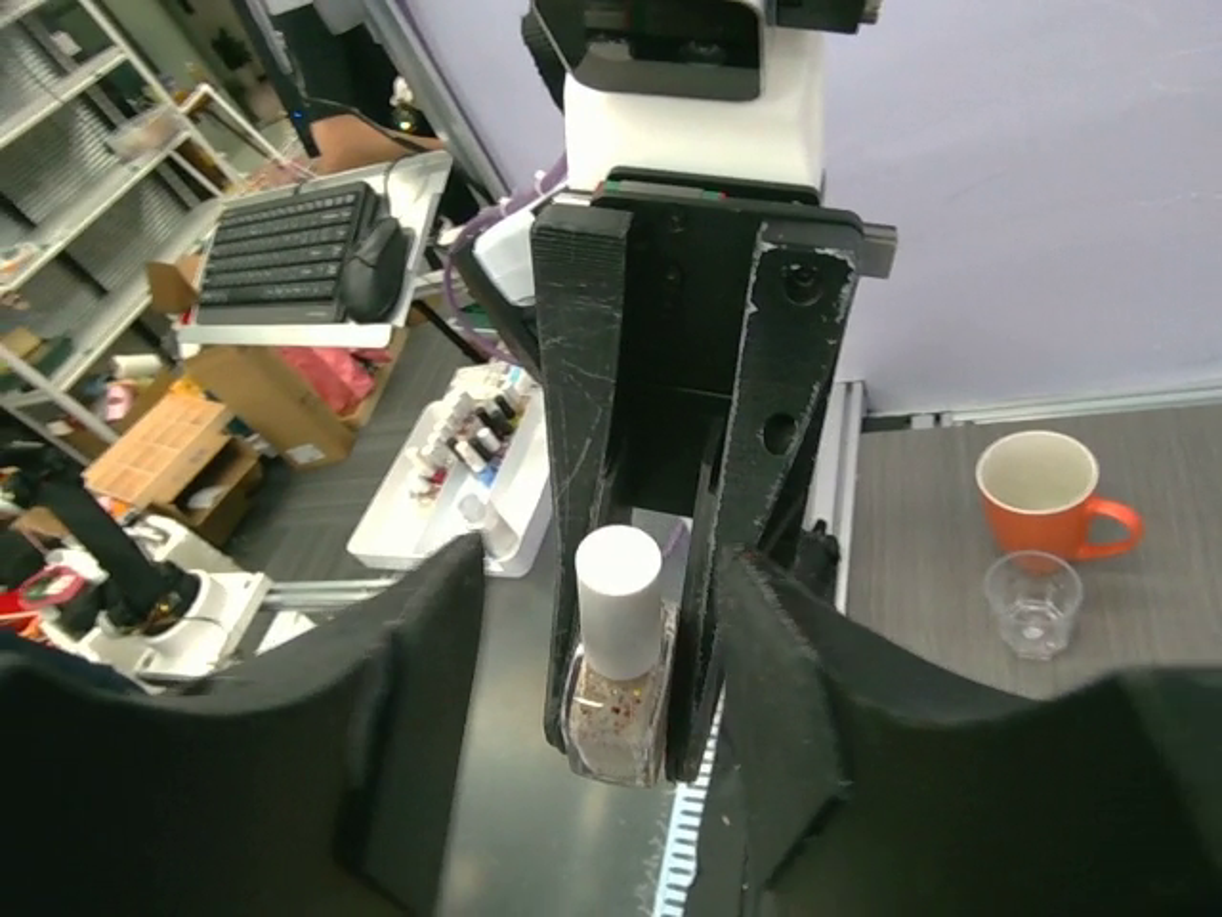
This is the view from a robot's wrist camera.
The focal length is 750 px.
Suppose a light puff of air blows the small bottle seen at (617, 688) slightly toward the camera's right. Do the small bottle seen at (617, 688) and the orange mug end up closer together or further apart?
Closer together.
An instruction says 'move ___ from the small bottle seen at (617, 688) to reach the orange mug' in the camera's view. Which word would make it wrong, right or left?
Left.
